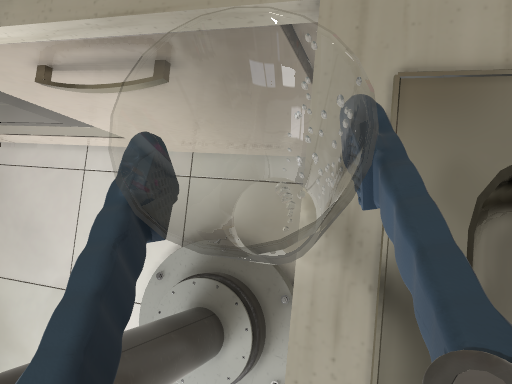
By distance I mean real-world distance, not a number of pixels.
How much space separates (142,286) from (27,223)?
576mm

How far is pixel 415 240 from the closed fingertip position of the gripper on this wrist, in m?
0.090

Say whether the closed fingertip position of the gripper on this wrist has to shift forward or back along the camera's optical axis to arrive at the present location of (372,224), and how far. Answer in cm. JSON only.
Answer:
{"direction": "forward", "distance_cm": 13.2}

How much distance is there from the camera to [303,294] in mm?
319

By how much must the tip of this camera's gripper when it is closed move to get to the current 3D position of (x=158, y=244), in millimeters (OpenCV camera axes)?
(-333, 198, 1225)

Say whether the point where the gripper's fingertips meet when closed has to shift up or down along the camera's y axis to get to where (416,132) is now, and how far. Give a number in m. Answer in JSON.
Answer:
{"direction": "up", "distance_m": 0.026}

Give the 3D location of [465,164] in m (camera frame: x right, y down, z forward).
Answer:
(0.148, -0.019, 0.289)

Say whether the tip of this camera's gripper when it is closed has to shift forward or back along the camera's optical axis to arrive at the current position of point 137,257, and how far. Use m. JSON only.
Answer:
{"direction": "back", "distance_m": 0.040}

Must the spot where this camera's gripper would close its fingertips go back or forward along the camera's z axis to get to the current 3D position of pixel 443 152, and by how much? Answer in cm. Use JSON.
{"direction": "forward", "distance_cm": 11.9}

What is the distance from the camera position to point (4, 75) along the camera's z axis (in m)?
0.661

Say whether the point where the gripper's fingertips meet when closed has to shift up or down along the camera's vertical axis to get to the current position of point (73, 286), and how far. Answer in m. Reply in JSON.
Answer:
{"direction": "down", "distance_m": 0.043}

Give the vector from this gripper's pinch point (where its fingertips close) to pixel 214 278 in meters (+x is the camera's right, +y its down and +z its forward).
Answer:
(-0.120, 0.269, 1.014)

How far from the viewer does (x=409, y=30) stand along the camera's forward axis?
31.5 centimetres

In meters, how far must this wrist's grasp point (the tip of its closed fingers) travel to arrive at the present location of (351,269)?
0.170

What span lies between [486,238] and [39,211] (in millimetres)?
1584

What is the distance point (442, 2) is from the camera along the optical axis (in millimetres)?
310

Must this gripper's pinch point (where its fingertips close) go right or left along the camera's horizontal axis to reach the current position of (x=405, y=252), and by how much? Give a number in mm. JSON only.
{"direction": "right", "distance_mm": 39}

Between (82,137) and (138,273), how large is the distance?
3.925ft

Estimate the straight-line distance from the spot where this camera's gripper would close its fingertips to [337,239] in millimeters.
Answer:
163

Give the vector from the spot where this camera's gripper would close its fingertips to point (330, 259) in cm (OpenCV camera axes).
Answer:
(5.8, 7.0, 14.0)
